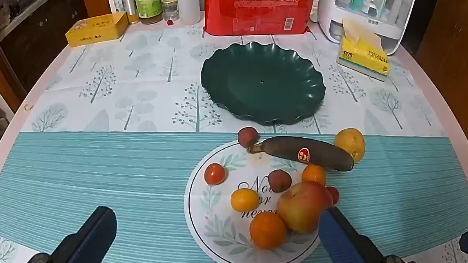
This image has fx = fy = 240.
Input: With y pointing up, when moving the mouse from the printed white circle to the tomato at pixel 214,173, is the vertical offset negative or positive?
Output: positive
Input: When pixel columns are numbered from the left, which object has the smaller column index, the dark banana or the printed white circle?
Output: the printed white circle
